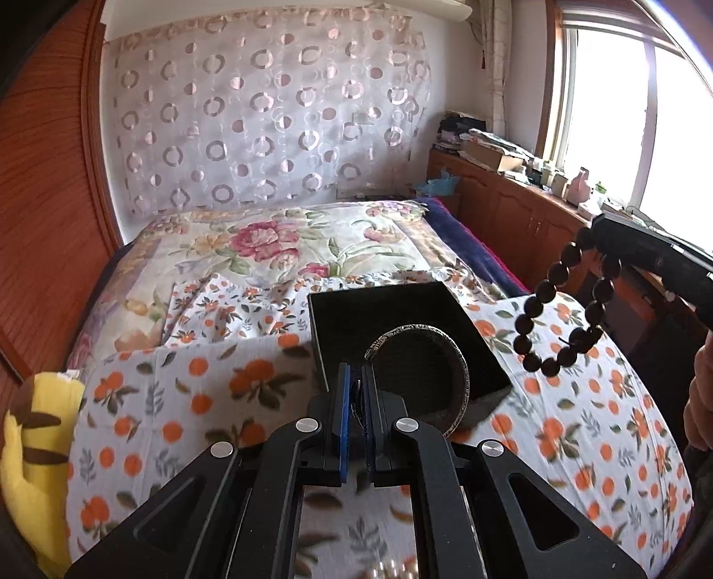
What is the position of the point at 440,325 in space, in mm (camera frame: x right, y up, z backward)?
(80, -21, -249)

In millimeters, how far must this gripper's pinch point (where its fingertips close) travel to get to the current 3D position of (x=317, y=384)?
108

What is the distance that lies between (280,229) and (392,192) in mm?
1271

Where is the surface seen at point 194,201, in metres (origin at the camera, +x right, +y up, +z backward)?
(-1.158, 0.731, -1.618)

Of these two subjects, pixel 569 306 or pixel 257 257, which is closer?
pixel 569 306

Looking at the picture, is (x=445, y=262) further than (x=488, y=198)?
No

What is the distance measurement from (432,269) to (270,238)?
1.960 ft

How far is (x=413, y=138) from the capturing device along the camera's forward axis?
1794mm

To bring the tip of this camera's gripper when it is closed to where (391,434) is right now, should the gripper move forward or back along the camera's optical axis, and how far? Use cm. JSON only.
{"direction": "back", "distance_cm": 5.4}

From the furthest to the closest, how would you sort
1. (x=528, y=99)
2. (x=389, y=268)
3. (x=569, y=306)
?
(x=528, y=99) > (x=389, y=268) > (x=569, y=306)

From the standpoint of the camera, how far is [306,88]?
4.535ft

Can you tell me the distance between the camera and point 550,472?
0.515 ft

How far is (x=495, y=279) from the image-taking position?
0.87 m

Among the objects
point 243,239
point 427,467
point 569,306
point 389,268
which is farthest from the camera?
point 243,239

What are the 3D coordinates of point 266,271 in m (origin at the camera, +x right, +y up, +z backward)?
(-0.282, 0.100, -0.828)

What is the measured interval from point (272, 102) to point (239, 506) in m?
1.97

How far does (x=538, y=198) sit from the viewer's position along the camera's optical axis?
3.725 ft

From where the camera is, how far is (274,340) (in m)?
0.26

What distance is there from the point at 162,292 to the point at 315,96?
1581 millimetres

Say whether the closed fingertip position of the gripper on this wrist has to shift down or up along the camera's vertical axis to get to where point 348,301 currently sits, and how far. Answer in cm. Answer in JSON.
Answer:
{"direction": "up", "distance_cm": 3.6}

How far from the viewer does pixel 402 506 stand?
15.1cm

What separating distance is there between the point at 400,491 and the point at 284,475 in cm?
14.4

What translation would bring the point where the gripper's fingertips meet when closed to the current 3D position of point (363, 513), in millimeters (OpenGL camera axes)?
(6, -108, -16)

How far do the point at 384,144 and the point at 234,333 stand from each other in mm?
1792

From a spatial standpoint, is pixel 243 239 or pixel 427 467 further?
pixel 243 239

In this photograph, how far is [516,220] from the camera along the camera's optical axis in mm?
1314

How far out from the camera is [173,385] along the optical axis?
0.21 m
